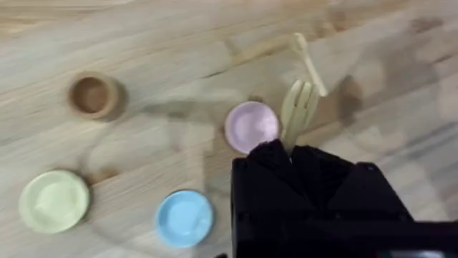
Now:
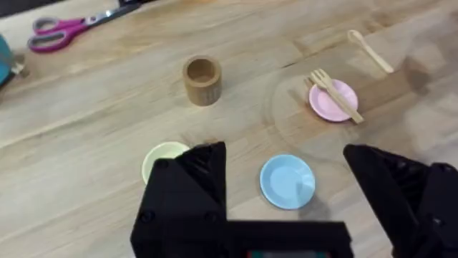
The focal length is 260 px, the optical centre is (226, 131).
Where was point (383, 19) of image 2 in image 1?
[338, 20]
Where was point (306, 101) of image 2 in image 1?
[223, 126]
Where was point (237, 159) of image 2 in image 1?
[138, 189]
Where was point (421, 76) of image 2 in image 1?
[354, 102]
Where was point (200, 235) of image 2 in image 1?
on the gripper
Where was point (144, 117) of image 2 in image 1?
[26, 132]
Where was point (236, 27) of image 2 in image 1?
[154, 9]
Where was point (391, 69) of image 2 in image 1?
[325, 93]
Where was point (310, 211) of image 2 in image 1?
[205, 245]
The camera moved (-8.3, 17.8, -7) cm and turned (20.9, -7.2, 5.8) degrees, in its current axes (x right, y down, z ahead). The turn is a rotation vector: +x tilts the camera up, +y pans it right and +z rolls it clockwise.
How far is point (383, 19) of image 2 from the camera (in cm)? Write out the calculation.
Match in image 1: (338, 20)
Lens distortion: small
With the camera's turn undone = (338, 20) rotated by (-20.9, 7.2, -5.8) degrees = (360, 106)
Disparity in y = 106 - 19 = 87 px
Pixels from centre = 106 - 131 = -25 px
Depth = (focal length * move down - pixels from centre * move ahead) / disparity = (260 * 17.8 - (-25) * (-7)) / 87 = (4628 - 175) / 87 = 4453 / 87 = 51.2 cm
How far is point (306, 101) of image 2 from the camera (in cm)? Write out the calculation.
Match in image 1: (223, 126)
Lens distortion: small
With the camera's turn undone = (223, 126) rotated by (-20.9, 7.2, -5.8) degrees = (262, 223)
Disparity in y = 223 - 101 = 122 px
Pixels from centre = 223 - 131 = 92 px
Depth = (focal length * move down - pixels from centre * move ahead) / disparity = (260 * 17.8 - 92 * (-7)) / 122 = (4628 - (-644)) / 122 = 5272 / 122 = 43.2 cm
